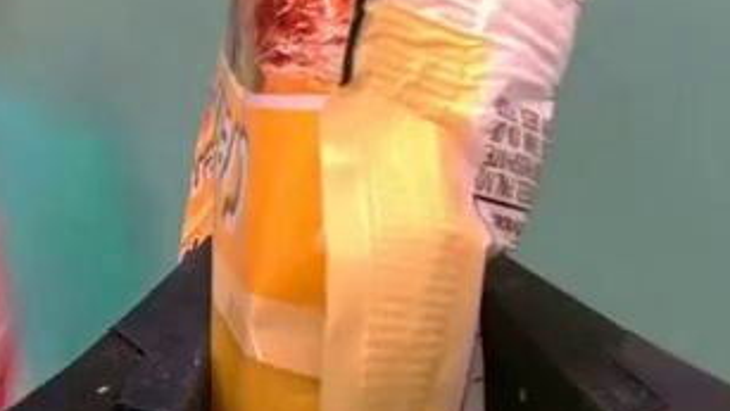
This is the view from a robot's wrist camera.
which is nearer, the surface at [32, 162] or the surface at [441, 81] Answer: The surface at [441, 81].
Camera distance of the surface at [655, 200]? Round it. Answer: 21 cm.
What's the depth of the surface at [353, 5] in this frame? Round it. Answer: 7 cm.
